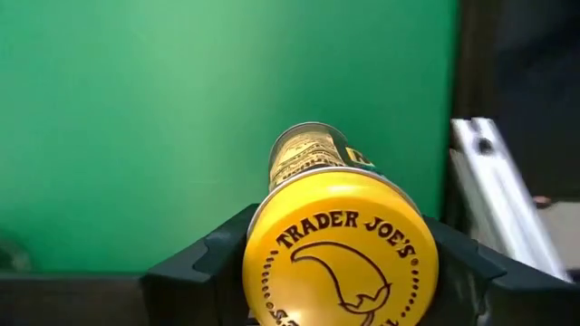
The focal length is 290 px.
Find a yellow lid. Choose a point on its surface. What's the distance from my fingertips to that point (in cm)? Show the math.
Where the fingertips would meet: at (319, 217), depth ≈ 11.0 cm
Yellow lid: at (341, 267), depth ≈ 6.8 cm
Forward = object depth − fingertip depth = 6.8 − 11.0 = -4.2 cm
Right of the fingertips ≈ 0.1 cm
Down from the fingertips ≈ 0.5 cm
Distance = √(forward² + right² + down²) = √((-4.2)² + 0.1² + 0.5²) = 4.2 cm
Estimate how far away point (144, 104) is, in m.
0.17
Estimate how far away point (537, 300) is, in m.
0.04
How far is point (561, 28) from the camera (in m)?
0.16
